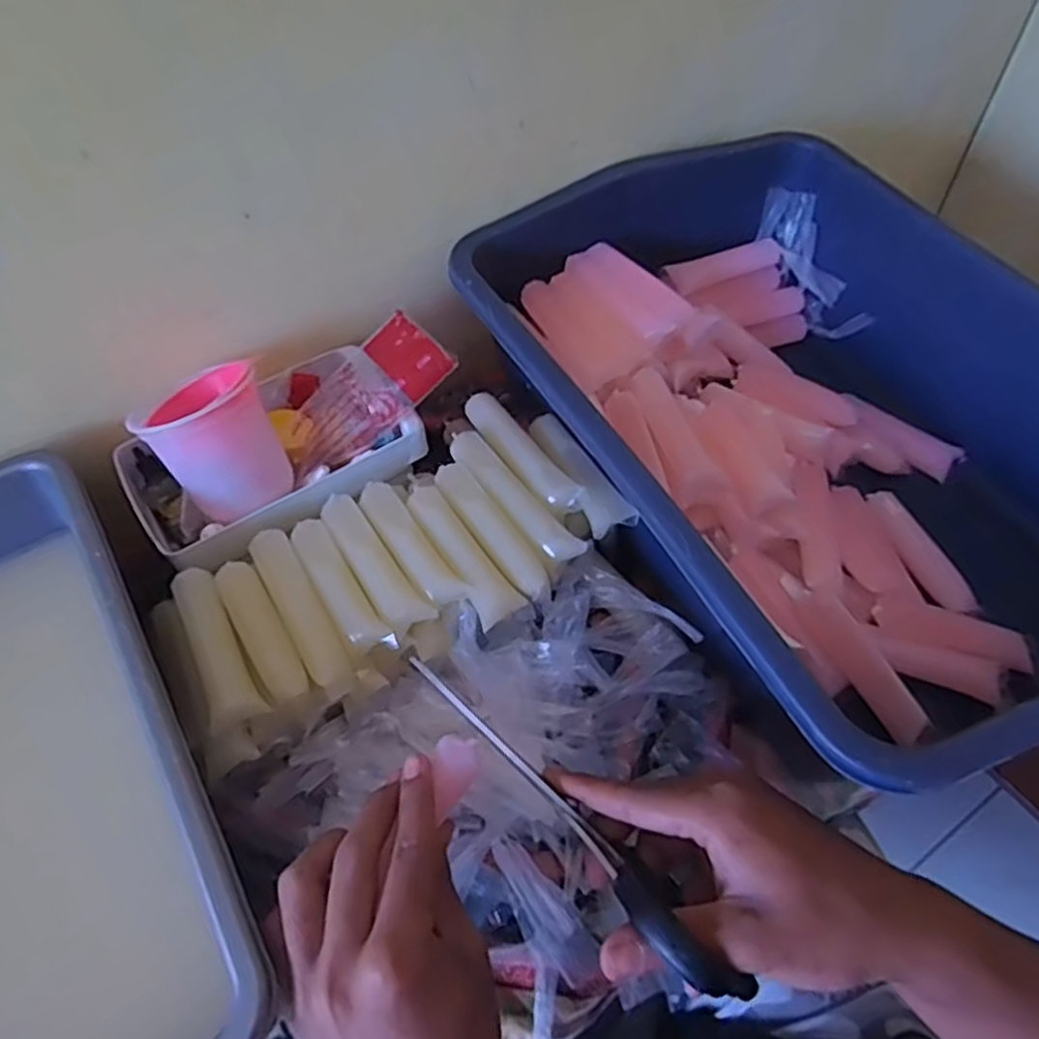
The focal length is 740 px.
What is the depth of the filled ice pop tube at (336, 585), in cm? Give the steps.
Endpoints: (297, 524), (375, 645)
Real size ~ 9.2 cm
Size in pixels = sqrt((375 - 297)**2 + (645 - 524)**2) = 144 px
Depth = focal length * real size / size in pixels = 740 * 9.2 / 144 = 47.3 cm
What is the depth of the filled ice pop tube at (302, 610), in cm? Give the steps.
Endpoints: (262, 531), (340, 685)
Real size ~ 10.7 cm
Size in pixels = sqrt((340 - 262)**2 + (685 - 531)**2) = 173 px
Depth = focal length * real size / size in pixels = 740 * 10.7 / 173 = 45.8 cm
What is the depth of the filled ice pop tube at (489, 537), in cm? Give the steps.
Endpoints: (442, 466), (545, 595)
Real size ~ 11.1 cm
Size in pixels = sqrt((545 - 442)**2 + (595 - 466)**2) = 165 px
Depth = focal length * real size / size in pixels = 740 * 11.1 / 165 = 49.8 cm
